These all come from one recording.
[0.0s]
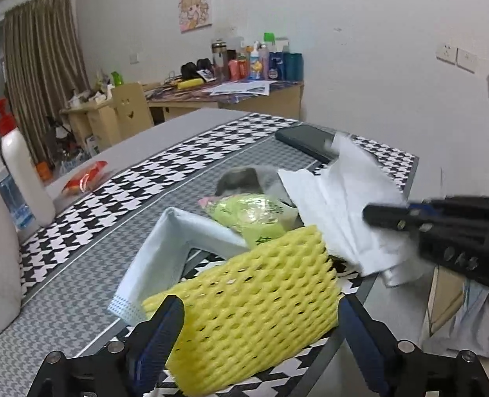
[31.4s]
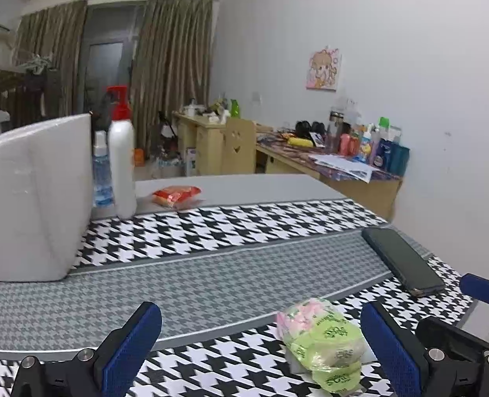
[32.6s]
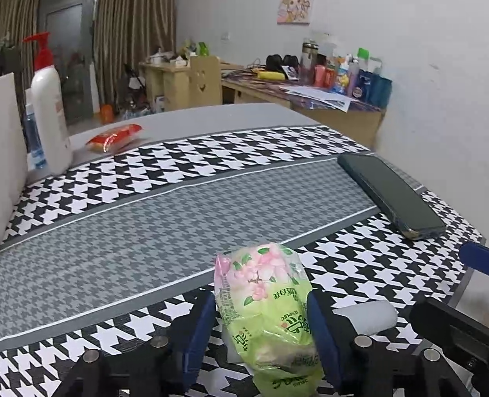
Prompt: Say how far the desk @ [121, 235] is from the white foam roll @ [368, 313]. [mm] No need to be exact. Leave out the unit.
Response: 183

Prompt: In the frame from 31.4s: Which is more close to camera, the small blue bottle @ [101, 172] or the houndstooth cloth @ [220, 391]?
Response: houndstooth cloth

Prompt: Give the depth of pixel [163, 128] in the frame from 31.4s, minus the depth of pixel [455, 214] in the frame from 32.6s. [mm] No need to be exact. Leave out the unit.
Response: 2706

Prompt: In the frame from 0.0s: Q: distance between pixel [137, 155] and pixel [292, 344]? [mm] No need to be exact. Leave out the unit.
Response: 389

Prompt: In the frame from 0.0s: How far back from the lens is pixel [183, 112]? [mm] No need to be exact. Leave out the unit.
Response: 848

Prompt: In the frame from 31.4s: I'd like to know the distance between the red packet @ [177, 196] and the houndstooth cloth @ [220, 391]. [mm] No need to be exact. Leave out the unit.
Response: 297

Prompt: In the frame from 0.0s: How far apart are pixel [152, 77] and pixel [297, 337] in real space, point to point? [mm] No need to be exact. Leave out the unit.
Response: 2125

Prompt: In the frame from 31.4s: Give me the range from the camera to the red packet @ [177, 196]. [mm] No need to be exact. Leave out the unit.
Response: 376

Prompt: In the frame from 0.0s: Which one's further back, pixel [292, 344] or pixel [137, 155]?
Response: pixel [137, 155]

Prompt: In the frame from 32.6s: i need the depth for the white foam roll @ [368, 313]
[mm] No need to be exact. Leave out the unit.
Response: 114

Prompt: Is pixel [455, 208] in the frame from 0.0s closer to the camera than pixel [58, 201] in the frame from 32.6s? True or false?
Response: True

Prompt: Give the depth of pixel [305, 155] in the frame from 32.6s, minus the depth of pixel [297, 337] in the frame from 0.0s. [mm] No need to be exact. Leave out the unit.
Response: 195

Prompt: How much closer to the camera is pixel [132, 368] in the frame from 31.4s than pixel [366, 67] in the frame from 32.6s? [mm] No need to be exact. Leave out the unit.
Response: 808

